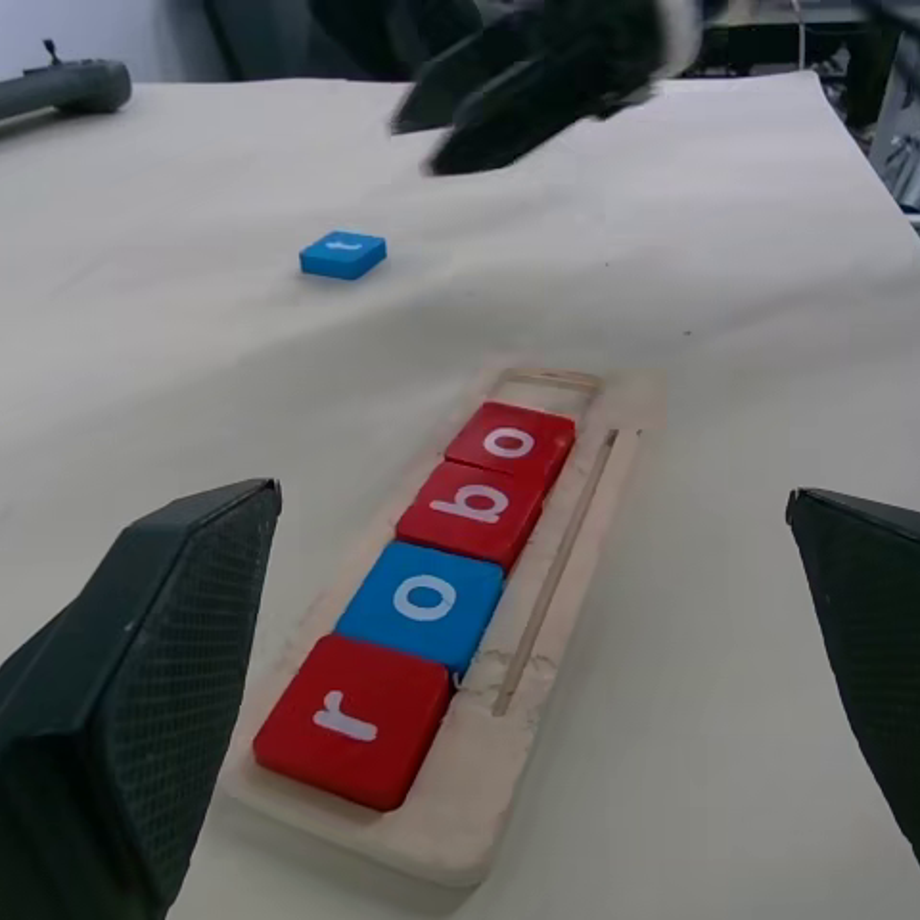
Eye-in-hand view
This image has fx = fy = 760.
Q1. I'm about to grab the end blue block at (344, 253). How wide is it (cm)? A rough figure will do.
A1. To fit around the end blue block at (344, 253), the fingers should spread 4 cm.

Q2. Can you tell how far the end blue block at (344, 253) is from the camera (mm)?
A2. The depth of the end blue block at (344, 253) is 356 mm.

